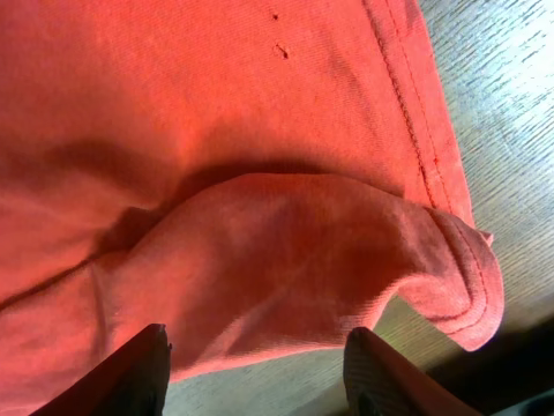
From the camera's perspective on the wrist, up or down to point at the red cloth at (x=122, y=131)?
Answer:
up
How big is the sideways gap from the hand to the red cloth, and which way? (Unit: metres)
Answer:
0.052 metres left
What distance along the pointing axis separates the jaws from the red cloth? (Unit: metres)
Answer:
0.071 metres
